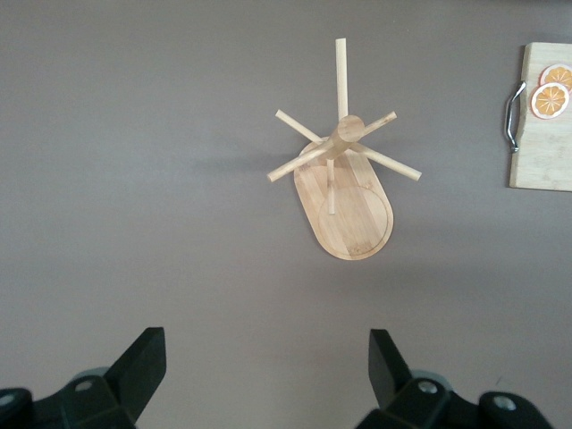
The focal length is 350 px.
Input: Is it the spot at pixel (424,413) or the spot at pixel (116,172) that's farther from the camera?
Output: The spot at pixel (116,172).
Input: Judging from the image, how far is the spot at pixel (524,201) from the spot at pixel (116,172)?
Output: 71.3 centimeters.
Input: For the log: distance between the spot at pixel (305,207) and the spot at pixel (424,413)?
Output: 50.3 centimeters.
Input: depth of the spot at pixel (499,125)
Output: 59.0 centimeters.
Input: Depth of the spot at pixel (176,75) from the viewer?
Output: 58.8 centimeters.
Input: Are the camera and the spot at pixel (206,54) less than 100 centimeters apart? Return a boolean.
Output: True
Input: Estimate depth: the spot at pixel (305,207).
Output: 59.3 centimeters.
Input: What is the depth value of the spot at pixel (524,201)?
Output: 60.0 centimeters.
